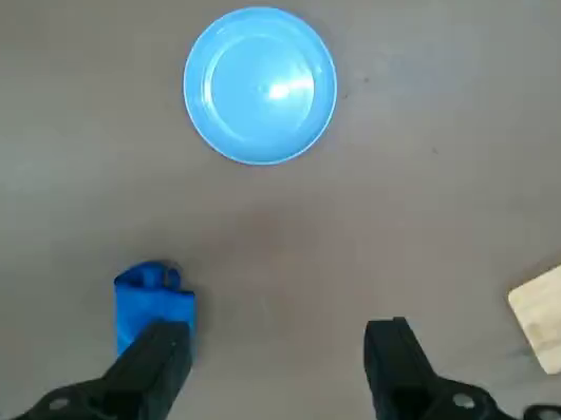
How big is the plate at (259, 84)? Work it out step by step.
Actual span ≈ 19.9 cm
Edge pixels: (234, 11), (285, 161)
Span in pixels = √((285 − 234)² + (161 − 11)²) = 158 px
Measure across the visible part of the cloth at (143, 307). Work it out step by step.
Actual span ≈ 10.7 cm
Edge pixels: (115, 309), (194, 305)
Span in pixels = √((194 − 115)² + (309 − 305)²) = 79 px
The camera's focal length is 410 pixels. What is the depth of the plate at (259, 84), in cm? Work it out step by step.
Depth = focal length × actual span / span in pixels = 410 × 19.9 / 158 = 51.6 cm
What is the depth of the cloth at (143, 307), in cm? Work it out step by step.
Depth = focal length × actual span / span in pixels = 410 × 10.7 / 79 = 55.5 cm
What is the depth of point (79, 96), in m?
0.550
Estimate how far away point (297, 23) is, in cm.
51.4
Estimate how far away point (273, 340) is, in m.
0.623
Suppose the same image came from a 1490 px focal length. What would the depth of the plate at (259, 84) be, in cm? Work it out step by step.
Depth = focal length × actual span / span in pixels = 1490 × 19.9 / 158 = 187.7 cm
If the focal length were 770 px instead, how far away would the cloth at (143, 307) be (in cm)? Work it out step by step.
Depth = focal length × actual span / span in pixels = 770 × 10.7 / 79 = 104.3 cm
